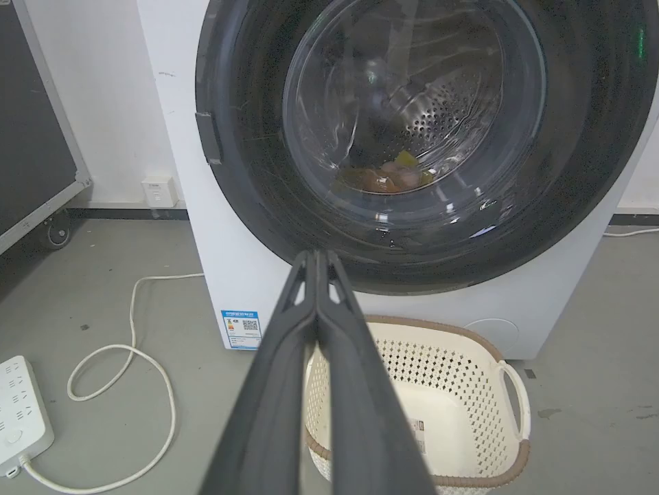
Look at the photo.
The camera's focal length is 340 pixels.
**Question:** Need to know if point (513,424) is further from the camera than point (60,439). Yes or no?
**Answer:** no

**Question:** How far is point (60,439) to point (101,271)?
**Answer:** 511 mm

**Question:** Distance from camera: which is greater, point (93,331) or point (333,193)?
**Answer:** point (93,331)

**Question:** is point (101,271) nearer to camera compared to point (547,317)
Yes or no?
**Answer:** no

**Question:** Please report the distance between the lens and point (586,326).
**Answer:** 767 mm

